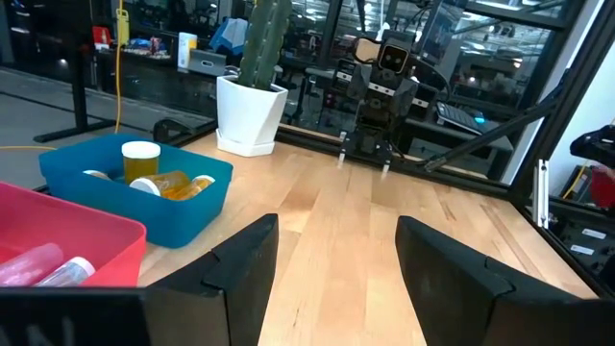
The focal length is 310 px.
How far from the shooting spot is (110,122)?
2915mm

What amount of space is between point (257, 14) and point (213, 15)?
2.68 m

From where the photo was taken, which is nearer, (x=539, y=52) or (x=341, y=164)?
(x=341, y=164)

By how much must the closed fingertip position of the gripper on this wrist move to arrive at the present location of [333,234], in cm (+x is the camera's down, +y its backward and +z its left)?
(6.4, -34.0, -2.4)

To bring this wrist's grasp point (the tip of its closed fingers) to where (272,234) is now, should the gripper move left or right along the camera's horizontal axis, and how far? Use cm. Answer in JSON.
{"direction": "left", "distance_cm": 2.1}

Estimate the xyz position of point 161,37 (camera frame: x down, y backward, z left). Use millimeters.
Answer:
(-989, -2203, 1058)

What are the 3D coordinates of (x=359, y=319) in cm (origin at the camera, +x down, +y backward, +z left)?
(14.4, -31.3, -5.0)

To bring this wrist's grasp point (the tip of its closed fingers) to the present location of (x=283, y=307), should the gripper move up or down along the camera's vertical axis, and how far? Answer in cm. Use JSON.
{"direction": "down", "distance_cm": 11.0}

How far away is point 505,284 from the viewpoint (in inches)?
2.37

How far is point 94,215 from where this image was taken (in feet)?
0.91

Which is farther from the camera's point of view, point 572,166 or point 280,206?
point 572,166

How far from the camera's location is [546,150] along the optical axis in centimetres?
67.8

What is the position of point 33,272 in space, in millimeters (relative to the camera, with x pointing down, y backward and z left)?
(80, -258, 232)

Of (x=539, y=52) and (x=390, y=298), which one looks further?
(x=539, y=52)

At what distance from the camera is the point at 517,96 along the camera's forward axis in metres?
2.98

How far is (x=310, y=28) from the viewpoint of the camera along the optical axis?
281.9 cm

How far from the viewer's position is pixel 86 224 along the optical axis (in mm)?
281

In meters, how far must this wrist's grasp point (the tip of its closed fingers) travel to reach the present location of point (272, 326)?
0.22

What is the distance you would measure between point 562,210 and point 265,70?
0.74 m

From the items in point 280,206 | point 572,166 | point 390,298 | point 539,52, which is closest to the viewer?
point 390,298

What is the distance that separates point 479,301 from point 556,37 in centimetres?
367.8

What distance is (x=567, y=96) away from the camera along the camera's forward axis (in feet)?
2.10

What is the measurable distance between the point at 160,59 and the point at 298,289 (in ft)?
7.00

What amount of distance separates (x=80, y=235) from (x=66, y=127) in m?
3.14

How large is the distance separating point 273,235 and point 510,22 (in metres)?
3.52

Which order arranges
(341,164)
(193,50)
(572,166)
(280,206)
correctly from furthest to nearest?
(572,166) > (193,50) > (341,164) > (280,206)

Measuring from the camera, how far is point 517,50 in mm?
2849
